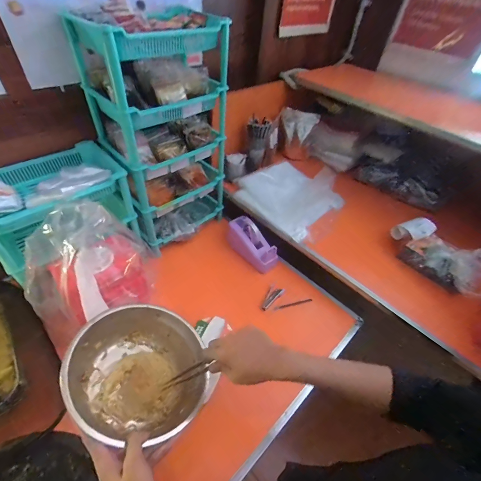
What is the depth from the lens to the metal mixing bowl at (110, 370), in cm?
48.9
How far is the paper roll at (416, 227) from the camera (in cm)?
81.7
